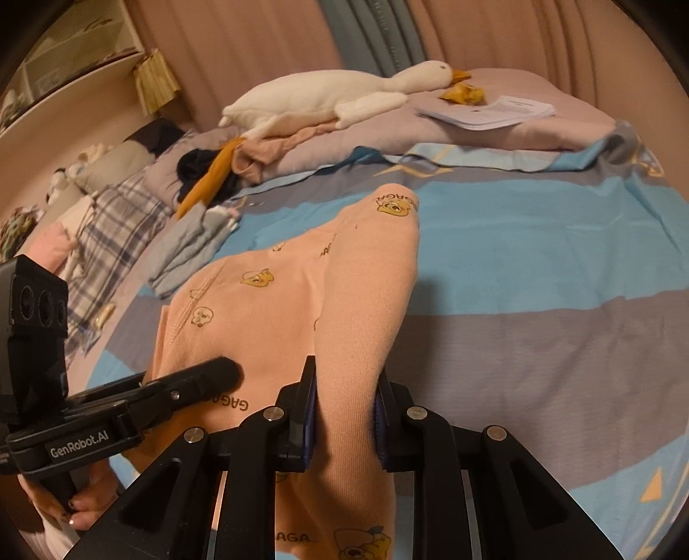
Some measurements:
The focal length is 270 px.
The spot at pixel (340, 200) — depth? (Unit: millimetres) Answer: roughly 427 mm
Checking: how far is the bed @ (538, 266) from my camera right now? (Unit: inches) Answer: roughly 9.2 in
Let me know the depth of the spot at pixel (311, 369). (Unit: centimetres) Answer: roughly 10.5 cm
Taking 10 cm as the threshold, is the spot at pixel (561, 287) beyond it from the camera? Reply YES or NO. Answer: YES
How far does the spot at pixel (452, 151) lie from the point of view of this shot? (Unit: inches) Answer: roughly 16.8 in
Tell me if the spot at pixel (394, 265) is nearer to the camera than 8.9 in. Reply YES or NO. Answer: YES
